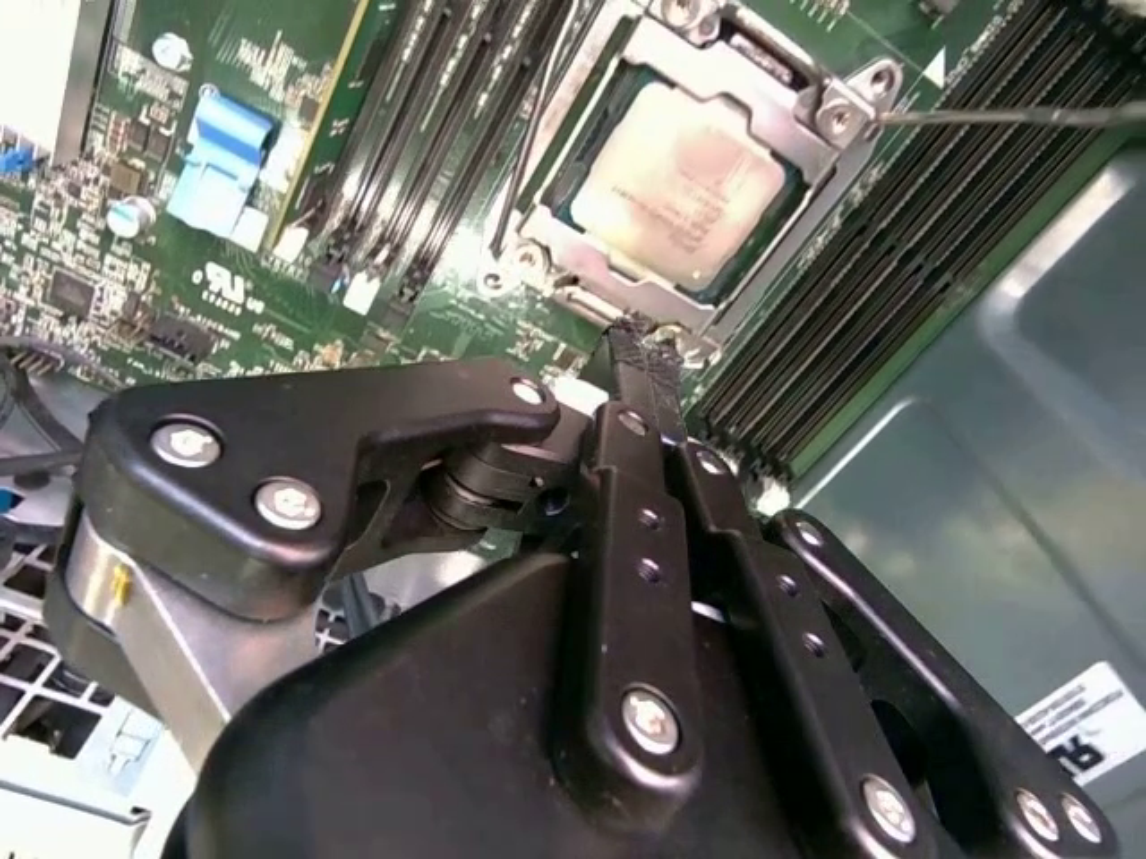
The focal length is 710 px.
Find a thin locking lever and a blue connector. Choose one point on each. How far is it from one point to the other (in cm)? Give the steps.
Thin locking lever: at (1003, 117), depth ≈ 13.3 cm
Blue connector: at (224, 151), depth ≈ 17.7 cm
Gap in the image plane ≈ 16.9 cm
Depth gap = 17.7 − 13.3 = 4.4 cm
Total distance = √(gap in the image plane² + depth gap²) = √(16.9² + 4.4²) = 17.5 cm
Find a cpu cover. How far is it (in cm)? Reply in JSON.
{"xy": [770, 81], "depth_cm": 16.4}
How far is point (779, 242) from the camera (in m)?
0.19
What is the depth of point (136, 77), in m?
0.17
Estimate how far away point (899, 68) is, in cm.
16.7
